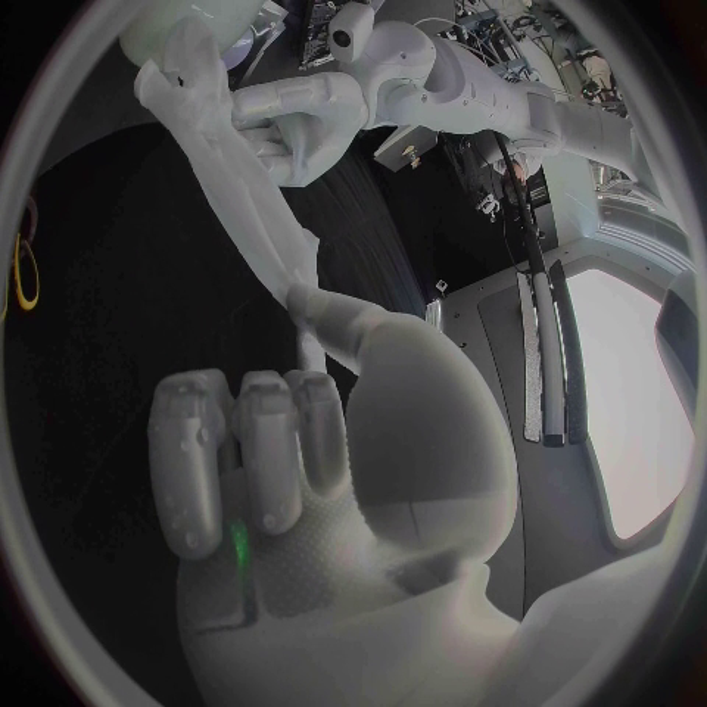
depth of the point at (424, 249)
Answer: Somewhere near 246.7 cm.
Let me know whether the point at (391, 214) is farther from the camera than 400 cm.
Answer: no
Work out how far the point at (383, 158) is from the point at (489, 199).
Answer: Close to 119.0 cm.
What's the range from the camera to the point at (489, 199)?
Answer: Roughly 150.4 cm from the viewpoint.
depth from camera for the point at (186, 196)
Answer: It's 41.7 cm away.
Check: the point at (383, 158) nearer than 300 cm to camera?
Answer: yes
